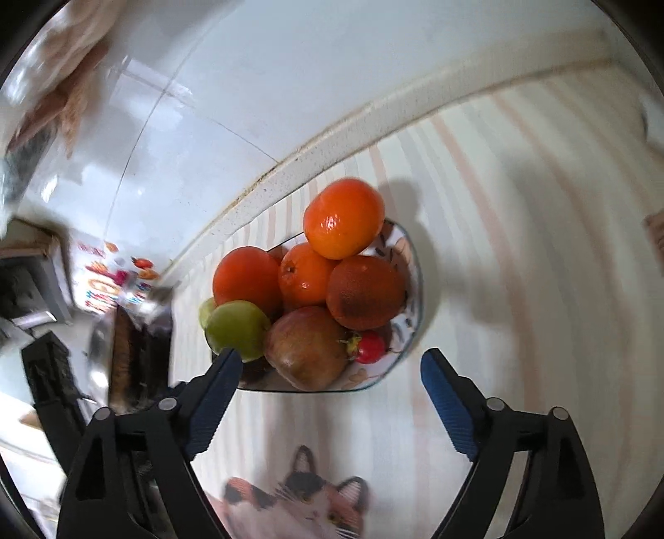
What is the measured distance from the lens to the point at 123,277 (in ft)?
1.798

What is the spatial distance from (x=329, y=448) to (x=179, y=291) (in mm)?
526

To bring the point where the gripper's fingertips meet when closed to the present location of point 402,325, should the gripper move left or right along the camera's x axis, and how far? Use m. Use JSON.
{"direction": "right", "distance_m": 0.050}

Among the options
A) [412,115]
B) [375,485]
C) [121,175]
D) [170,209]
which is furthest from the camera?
[170,209]

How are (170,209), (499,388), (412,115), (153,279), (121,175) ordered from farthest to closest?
1. (153,279)
2. (170,209)
3. (121,175)
4. (412,115)
5. (499,388)

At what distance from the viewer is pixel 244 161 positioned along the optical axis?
0.304m

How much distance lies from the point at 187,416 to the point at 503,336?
187 millimetres

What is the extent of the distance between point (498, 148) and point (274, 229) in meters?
0.302

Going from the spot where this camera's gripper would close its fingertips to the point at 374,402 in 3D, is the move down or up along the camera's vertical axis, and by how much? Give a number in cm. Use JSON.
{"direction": "down", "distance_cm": 6.3}

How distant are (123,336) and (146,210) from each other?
0.985ft

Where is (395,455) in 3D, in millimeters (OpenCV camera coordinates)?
(53, 138, 166)

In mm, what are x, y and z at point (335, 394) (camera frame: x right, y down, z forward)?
(6, 103, 218)

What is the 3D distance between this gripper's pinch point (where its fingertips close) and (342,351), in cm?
4.6

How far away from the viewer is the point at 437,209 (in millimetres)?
208

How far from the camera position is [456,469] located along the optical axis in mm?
133

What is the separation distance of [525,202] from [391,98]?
0.180 metres

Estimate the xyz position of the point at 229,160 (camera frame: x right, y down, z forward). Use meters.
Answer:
(-0.133, -0.162, 0.297)

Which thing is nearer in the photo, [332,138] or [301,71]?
[301,71]

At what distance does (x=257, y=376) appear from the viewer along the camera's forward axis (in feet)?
0.836

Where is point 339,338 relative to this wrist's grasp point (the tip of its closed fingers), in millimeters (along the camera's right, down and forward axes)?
(6, 2, 44)

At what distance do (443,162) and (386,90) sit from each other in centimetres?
10.7

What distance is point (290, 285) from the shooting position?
212 millimetres

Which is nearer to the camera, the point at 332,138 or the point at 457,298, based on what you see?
the point at 457,298

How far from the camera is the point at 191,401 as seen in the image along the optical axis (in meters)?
0.071

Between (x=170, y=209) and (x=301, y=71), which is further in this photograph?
(x=170, y=209)

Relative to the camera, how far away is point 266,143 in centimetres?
28.2

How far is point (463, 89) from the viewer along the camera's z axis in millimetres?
197
